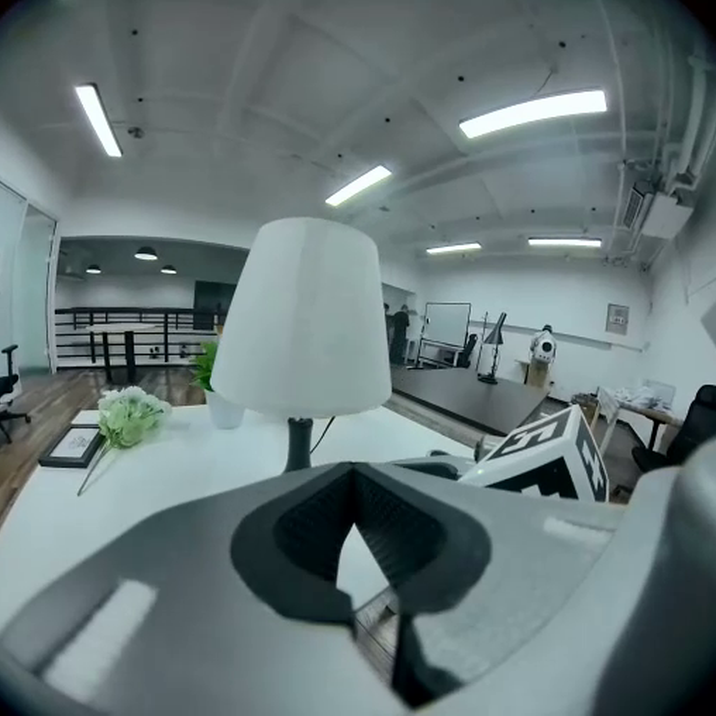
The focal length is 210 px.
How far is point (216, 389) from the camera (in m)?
0.18
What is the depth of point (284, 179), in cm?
285.2
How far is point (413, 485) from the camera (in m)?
0.08
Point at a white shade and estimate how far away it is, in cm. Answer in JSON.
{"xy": [305, 341], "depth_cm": 16.2}
